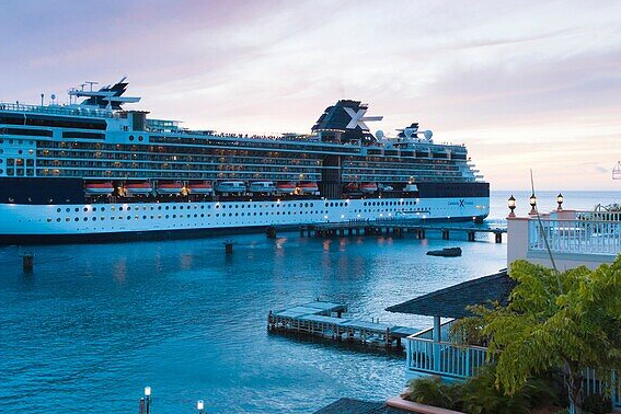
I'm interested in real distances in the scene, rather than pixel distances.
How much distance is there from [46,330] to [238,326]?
10978mm

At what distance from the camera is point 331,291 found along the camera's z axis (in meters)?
46.6

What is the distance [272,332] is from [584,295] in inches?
1029

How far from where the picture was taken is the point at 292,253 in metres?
70.4

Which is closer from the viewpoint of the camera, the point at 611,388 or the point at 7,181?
the point at 611,388

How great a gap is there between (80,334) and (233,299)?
12.7 meters

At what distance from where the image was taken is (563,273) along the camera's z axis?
1158 cm

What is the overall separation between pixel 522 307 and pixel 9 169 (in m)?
65.2

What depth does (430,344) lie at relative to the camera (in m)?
13.4

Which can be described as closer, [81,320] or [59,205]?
[81,320]

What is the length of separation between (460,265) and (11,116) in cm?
5304

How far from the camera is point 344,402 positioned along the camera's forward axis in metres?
13.2

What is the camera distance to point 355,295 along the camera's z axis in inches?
1782

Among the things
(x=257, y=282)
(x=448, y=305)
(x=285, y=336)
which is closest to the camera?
(x=448, y=305)

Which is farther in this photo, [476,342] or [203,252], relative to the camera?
[203,252]

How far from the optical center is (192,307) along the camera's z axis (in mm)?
39489

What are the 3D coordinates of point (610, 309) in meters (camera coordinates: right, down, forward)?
(4.59, 1.58, 9.62)

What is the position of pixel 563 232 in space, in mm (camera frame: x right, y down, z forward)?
(5702, 578, 14028)

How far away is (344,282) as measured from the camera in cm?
5128

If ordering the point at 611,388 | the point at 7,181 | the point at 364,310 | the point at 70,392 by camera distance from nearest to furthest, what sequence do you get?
the point at 611,388 → the point at 70,392 → the point at 364,310 → the point at 7,181

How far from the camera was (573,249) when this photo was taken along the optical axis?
1376 cm

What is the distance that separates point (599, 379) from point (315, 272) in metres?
46.0

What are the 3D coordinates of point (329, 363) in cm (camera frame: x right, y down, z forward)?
(78, 755, 2894)
